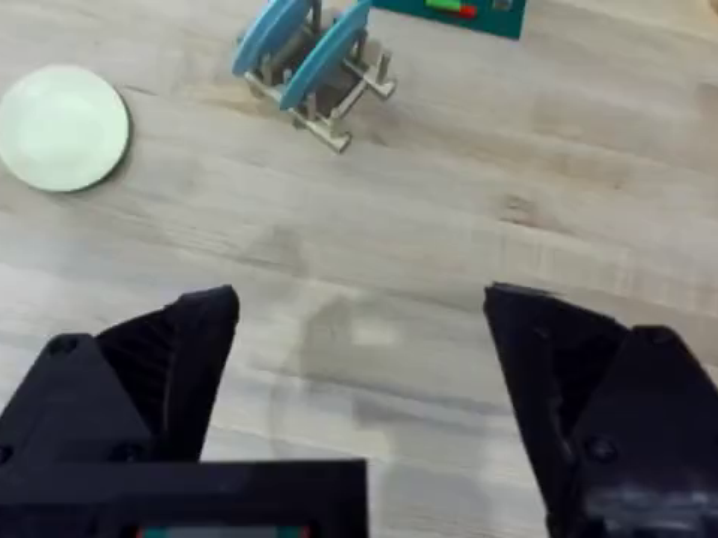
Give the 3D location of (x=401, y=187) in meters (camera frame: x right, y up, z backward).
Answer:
(0.040, 0.076, -0.509)

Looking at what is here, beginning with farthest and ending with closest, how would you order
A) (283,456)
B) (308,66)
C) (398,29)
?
(398,29) > (283,456) > (308,66)

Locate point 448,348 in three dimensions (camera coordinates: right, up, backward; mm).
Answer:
(81, -73, -501)

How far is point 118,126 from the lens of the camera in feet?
1.612

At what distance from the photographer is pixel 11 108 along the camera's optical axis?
0.489 metres

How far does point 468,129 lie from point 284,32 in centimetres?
19.3

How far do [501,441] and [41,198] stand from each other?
1.536 ft

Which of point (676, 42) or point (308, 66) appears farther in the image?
point (676, 42)

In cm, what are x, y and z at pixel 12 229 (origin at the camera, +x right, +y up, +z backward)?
(-30.6, 3.5, -48.3)

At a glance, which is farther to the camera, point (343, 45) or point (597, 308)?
point (597, 308)

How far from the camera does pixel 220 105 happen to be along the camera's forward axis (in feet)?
1.652

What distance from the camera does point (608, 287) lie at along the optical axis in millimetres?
515

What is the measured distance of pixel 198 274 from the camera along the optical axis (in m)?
0.491

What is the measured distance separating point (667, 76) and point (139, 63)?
507 mm

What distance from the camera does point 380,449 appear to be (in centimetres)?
49.1

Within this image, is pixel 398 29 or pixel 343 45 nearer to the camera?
pixel 343 45

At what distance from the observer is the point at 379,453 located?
490 mm

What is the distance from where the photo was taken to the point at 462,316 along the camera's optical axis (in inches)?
19.85

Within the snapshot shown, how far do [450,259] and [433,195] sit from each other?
62mm

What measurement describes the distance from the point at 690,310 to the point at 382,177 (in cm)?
31.8

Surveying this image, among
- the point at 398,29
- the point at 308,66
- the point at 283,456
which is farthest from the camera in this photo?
the point at 398,29

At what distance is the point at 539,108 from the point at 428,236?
6.55 inches

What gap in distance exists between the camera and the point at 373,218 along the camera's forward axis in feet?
1.658
